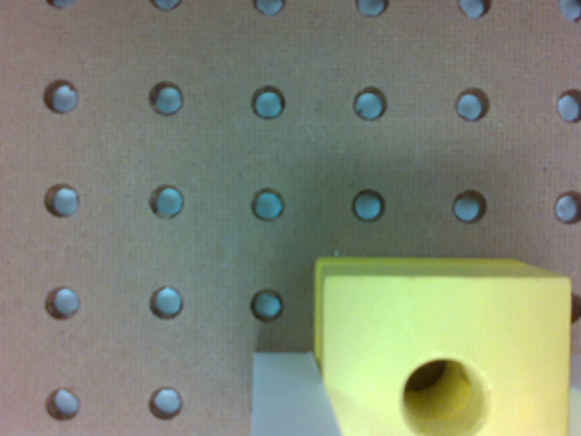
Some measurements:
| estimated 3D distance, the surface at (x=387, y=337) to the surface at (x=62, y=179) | 8.7 centimeters |
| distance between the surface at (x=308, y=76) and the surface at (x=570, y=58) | 6.5 centimeters |
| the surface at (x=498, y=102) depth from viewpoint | 15.3 centimeters |
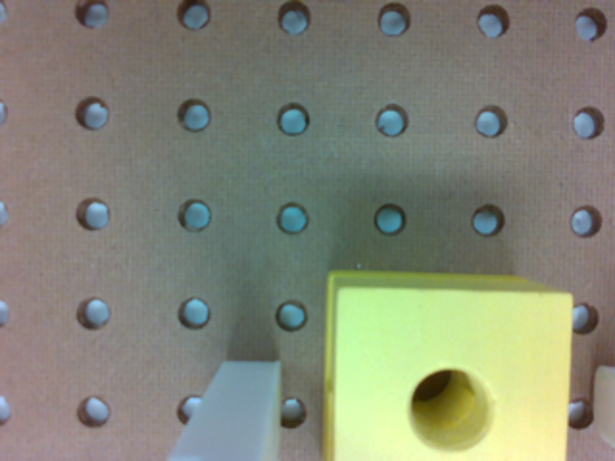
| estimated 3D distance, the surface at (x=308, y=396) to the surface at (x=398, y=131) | 7.3 centimeters |
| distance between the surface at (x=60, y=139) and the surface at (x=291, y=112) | 5.8 centimeters |
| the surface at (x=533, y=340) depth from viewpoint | 12.4 centimeters |
